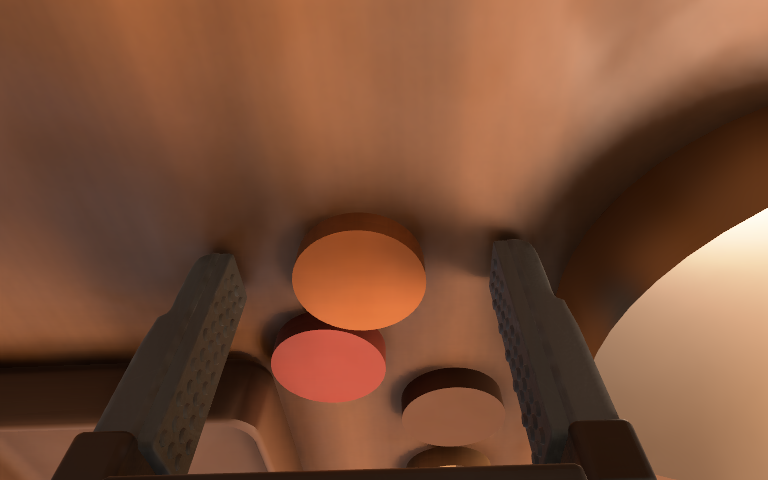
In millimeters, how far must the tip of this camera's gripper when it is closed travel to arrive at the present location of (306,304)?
19

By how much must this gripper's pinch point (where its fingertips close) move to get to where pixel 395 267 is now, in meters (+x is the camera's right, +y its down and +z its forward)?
(0.008, -0.001, -0.007)

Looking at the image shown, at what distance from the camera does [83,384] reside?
14.9cm

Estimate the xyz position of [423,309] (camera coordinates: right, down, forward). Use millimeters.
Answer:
(12, 21, 143)

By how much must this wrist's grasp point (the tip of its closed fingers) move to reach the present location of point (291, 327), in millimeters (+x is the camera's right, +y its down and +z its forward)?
(-23, 18, 13)

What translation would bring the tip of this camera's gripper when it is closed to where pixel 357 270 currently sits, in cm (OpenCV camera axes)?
(-0.2, 0.0, -0.6)

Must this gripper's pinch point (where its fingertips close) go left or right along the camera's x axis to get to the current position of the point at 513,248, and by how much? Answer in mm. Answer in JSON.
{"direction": "right", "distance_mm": 38}

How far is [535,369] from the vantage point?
0.295 feet

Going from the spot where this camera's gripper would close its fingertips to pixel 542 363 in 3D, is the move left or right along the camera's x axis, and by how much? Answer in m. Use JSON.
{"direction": "right", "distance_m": 0.036}

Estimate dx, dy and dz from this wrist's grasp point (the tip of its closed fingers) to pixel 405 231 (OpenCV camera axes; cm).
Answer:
(1.1, -1.0, -0.6)

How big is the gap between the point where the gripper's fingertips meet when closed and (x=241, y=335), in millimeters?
51

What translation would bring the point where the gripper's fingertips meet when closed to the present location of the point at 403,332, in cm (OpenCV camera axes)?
(1.2, 2.1, 2.0)

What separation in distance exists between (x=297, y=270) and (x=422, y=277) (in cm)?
3.3

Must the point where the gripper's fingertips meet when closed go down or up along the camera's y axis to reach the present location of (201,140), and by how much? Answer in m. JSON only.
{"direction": "up", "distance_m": 0.032}

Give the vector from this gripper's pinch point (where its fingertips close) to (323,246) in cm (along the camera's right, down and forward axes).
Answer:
(-1.0, -0.7, -1.1)

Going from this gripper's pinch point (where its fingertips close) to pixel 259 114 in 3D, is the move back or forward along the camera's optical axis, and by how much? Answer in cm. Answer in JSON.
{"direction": "back", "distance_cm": 2.4}

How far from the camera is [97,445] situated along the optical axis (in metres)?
0.079

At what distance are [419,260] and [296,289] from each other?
0.035 metres

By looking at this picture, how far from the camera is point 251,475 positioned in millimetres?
66

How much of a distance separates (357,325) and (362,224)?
1.34 inches
